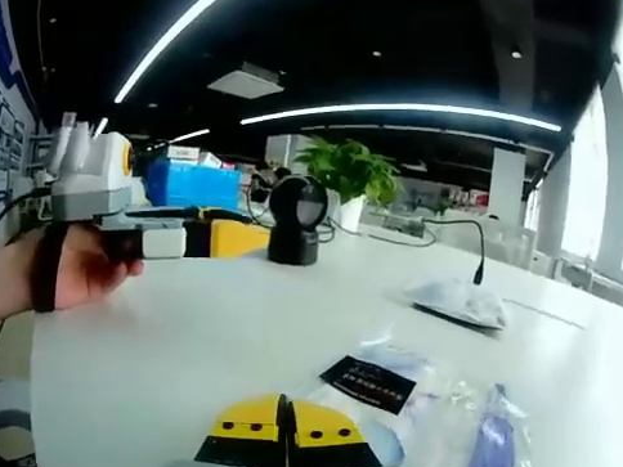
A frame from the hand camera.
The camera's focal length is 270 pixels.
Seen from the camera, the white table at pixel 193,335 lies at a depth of 18.4 centimeters.
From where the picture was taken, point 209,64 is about 330.8 centimeters away.
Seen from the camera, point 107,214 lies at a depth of 15.9 centimeters.
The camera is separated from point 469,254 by 87.7 centimeters.
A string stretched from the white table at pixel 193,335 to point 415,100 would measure 433.3 centimeters.
